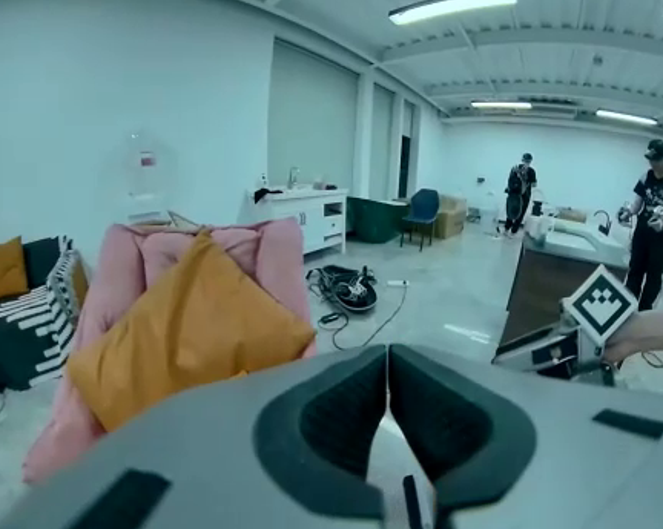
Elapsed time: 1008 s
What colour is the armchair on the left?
Pink

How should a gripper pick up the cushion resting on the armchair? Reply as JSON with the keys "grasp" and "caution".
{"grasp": "pinch a corner or edge of the cushion and lift it straight up", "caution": "it is soft and will sag, so avoid catching the chair fabric as well"}

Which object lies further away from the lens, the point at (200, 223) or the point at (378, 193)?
point at (378, 193)

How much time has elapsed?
The elapsed time is 1008 seconds.

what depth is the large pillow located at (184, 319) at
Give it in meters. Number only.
0.47

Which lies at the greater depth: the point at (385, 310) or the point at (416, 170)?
point at (416, 170)

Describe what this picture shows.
A wide-angle view past a gripper's dark jaws shows a bright room with an upholstered chair holding a cushion, a sink cabinet, cables on the floor and two people in dark clothes.

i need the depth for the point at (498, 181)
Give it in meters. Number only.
3.78

